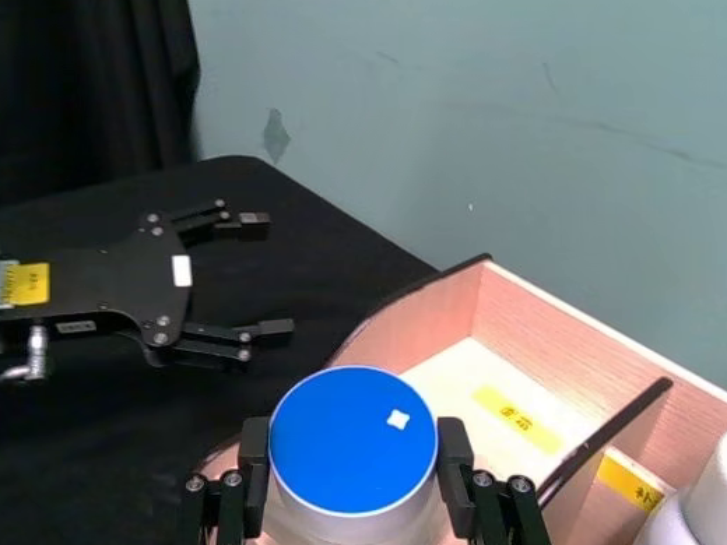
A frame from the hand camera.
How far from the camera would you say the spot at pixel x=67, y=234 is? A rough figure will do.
595 millimeters

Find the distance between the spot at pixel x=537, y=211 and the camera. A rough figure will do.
454 millimeters

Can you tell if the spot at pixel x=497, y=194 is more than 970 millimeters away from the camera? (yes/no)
No

